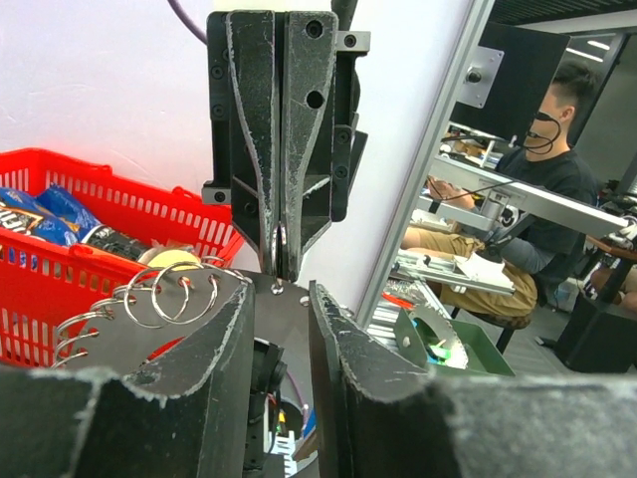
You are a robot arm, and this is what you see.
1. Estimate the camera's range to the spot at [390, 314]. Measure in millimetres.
1076 mm.
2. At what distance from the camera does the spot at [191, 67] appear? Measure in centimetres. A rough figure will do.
74 cm.
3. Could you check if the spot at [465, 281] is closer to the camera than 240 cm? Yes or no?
Yes.
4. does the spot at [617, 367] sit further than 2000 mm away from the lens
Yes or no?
Yes.
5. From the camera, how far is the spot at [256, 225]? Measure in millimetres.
210 mm.
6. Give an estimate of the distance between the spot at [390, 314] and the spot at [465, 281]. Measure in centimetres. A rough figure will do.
48 cm.
